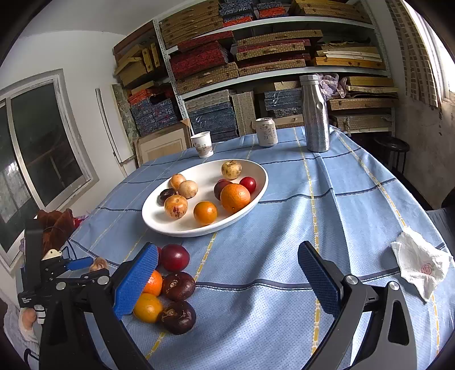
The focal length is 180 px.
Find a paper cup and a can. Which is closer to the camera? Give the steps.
Paper cup: pixel (201, 140), depth ≈ 57.8 cm
Can: pixel (266, 130), depth ≈ 50.8 cm
Compare the depths: 50.8 < 57.8
Answer: can
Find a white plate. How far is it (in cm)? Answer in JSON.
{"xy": [206, 174], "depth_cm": 43.7}
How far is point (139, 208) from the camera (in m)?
0.417
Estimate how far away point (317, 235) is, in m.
0.209
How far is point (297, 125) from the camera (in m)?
1.236
